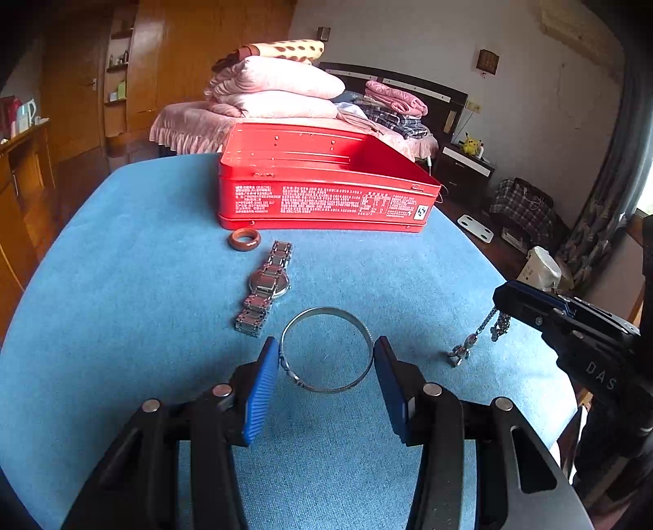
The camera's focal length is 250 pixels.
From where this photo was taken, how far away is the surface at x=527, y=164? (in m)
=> 1.575 metres.
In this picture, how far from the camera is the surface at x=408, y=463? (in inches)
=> 4.4 inches.
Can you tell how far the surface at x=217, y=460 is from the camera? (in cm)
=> 4.5 centimetres.
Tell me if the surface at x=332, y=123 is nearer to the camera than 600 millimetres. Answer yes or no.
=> No.
